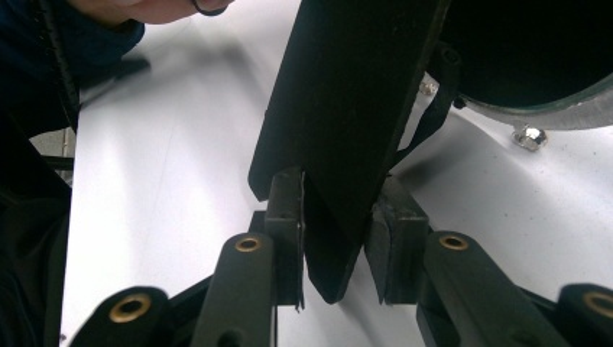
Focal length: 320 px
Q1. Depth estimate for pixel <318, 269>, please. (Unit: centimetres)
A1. 9 centimetres

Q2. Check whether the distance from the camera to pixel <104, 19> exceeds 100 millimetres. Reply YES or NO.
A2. YES

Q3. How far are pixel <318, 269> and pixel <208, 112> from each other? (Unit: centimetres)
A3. 15 centimetres

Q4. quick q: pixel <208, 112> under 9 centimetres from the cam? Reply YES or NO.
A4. NO

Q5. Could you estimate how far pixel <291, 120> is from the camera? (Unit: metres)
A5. 0.11 metres

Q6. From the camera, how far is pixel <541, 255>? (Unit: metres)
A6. 0.11 metres

